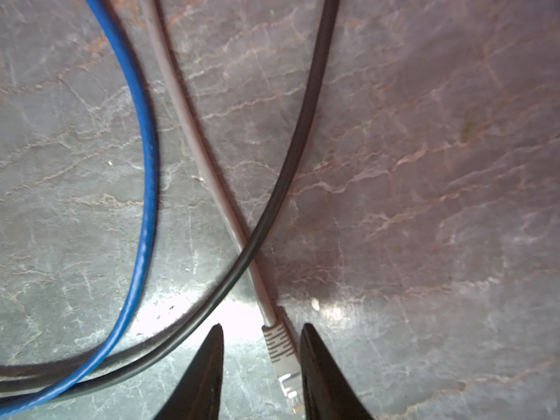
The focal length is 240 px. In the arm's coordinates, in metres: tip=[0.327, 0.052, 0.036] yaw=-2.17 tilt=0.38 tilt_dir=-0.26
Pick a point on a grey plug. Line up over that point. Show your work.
Grey plug: pixel (281, 354)
Where the gripper would land: (262, 306)
Error right in the picture ~ 0.010 m
Error up in the picture ~ -0.023 m
Picture right, in the arm's axes = (cos(yaw), sin(yaw)) = (cos(-2.17), sin(-2.17)) = (-0.564, -0.826)
Picture up, in the arm's axes = (-sin(yaw), cos(yaw)) = (0.826, -0.564)
Move = error right * picture right + error up * picture up = 0.010 * (-0.564, -0.826) + (-0.023) * (0.826, -0.564) = (-0.025, 0.005) m
Target = tip + move = (0.327, 0.052) + (-0.025, 0.005) = (0.302, 0.057) m
Distance to move = sqrt((-0.025)**2 + 0.005**2) = 0.025 m
Lined up before moving (within 0.02 m)? 0.025 >= 0.02, so no
